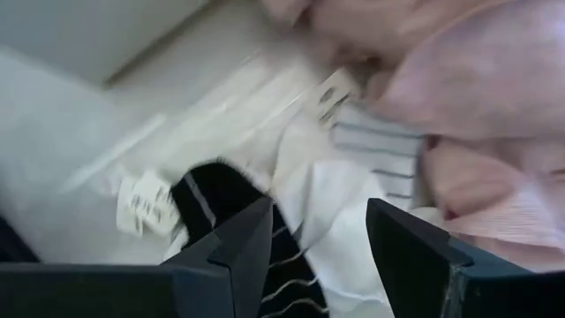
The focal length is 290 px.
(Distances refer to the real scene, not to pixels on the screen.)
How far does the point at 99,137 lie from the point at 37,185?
6.7 centimetres

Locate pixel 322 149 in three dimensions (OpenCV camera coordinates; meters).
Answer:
(0.036, -0.011, 0.271)

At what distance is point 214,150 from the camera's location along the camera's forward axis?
0.865 feet

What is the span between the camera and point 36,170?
247 mm

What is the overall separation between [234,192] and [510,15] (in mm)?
209

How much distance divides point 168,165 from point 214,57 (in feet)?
0.351

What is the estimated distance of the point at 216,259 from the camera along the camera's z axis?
61mm

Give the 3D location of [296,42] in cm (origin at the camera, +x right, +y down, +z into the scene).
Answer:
(1.1, -11.2, 26.8)

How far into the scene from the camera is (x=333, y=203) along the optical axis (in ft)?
0.793

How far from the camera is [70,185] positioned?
250mm

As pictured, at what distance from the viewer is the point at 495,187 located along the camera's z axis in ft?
0.761

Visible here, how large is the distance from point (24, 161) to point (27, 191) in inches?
1.03

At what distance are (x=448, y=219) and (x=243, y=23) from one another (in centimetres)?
25.4

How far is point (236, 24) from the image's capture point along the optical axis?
261mm

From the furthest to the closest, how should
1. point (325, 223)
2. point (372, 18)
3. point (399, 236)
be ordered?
point (325, 223) → point (372, 18) → point (399, 236)

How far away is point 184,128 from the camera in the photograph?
0.260 m

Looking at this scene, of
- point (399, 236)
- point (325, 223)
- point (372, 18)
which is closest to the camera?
point (399, 236)

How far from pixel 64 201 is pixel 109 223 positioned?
0.043 meters

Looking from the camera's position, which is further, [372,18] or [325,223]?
[325,223]

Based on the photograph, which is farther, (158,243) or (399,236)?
(158,243)

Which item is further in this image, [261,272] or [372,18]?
[372,18]

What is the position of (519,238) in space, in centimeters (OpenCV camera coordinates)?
(18.3, 5.9, 22.0)

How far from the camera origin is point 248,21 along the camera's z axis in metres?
0.262
